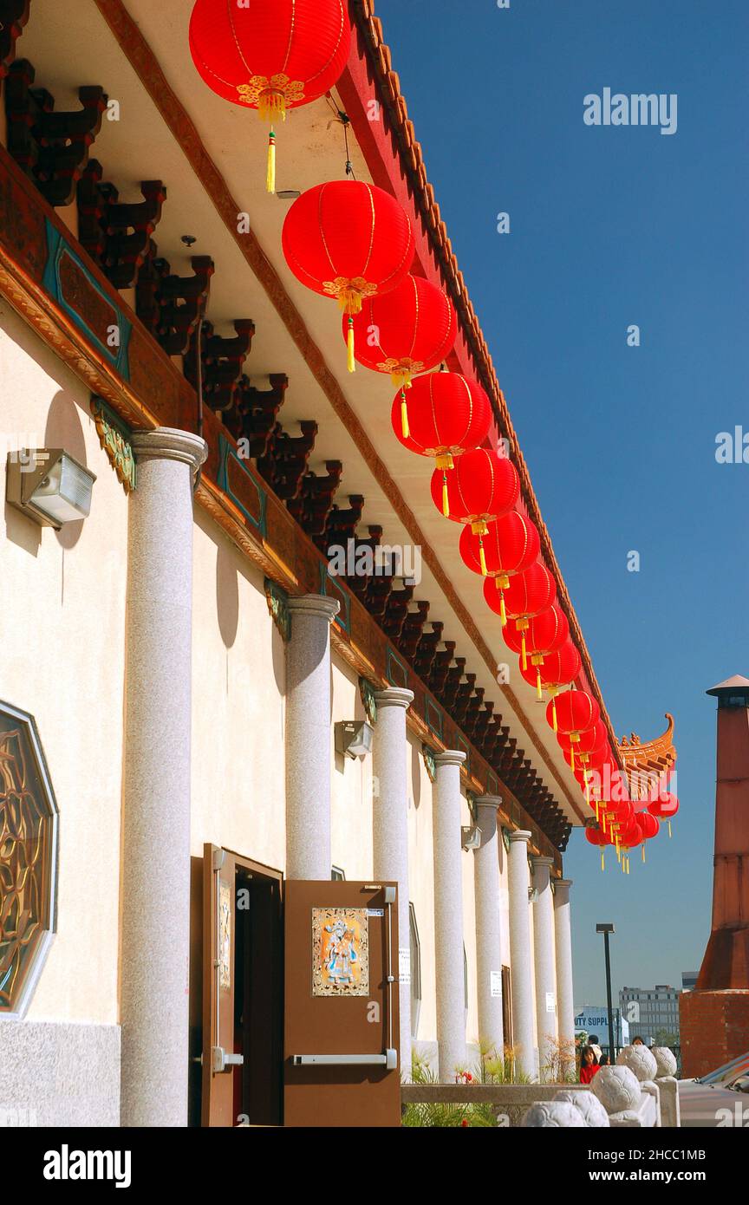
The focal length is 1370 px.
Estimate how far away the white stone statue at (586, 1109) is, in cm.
707.4
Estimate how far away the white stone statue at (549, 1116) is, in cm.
634.8
